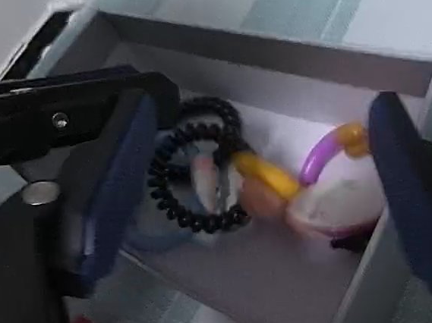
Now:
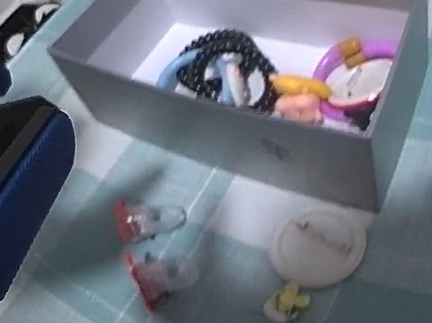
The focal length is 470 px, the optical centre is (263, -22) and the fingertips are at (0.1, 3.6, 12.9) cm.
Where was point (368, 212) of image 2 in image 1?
out of view
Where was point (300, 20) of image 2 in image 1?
[289, 95]
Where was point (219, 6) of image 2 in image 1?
[194, 70]
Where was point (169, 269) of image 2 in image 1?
out of view
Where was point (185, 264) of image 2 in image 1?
out of view
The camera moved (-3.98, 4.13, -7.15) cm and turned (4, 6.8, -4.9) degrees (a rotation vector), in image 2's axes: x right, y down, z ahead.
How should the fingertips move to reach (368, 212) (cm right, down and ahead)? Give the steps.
Same point in image 1: out of view, so can't triangulate
Depth by eye ~ 18.5 cm
Right of the camera ~ 4.6 cm
Down from the camera ~ 10.3 cm
Offset = (right, down, depth) - fingertips = (4.6, 10.3, 18.5) - (0.1, 3.6, 12.9) = (4.5, 6.7, 5.6) cm
Between the fingers? no
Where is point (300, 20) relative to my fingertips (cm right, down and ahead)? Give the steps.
Same point in image 1: (289, 95)
Lens distortion: small
With the camera's turn undone = (289, 95) rotated by (-4, -6.8, 4.9) degrees = (221, 130)
Parallax in y = 130 - 20 = 110 px
Pixels from centre = 130 - (-22) = 152 px
Depth = (focal length * move down - pixels from centre * move ahead) / parallax = (470 * 4.13 - 152 * (-7.15)) / 110 = (1941.1 - (-1086.8)) / 110 = 3027.9 / 110 = 27.5 cm
Right of the camera = (x - centre x) * depth / focal length = (300 - 263) * 27.5 / 470 = 2.2 cm
Down from the camera = (y - centre y) * depth / focal length = (20 - (-22)) * 27.5 / 470 = 2.5 cm
Offset = (right, down, depth) - fingertips = (2.2, 2.5, 27.5) - (0.1, 3.6, 12.9) = (2.1, -1.1, 14.6) cm
Between the fingers? no
